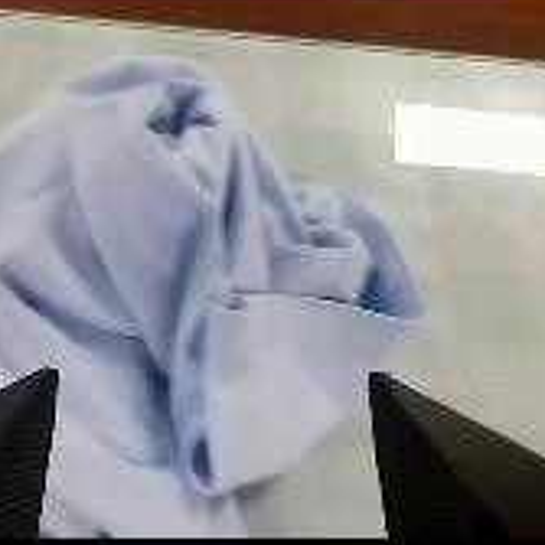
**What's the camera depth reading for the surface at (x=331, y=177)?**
414mm

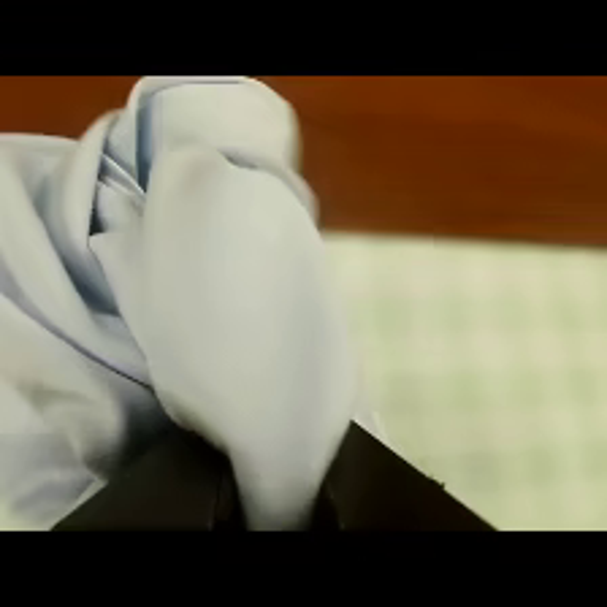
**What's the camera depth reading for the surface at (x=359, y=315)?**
492mm

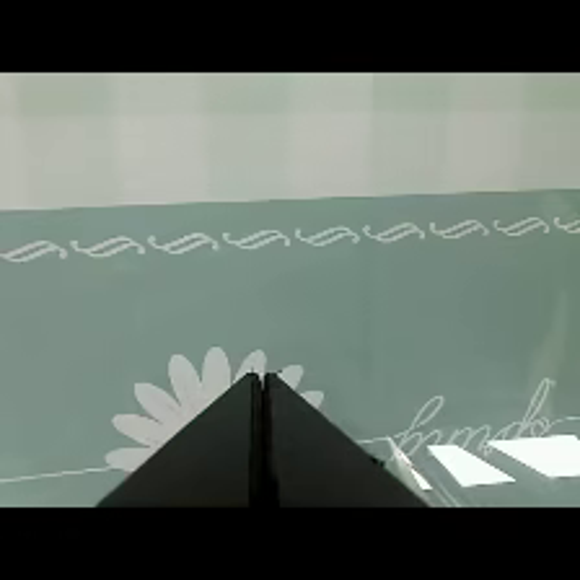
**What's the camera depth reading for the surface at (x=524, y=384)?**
349mm

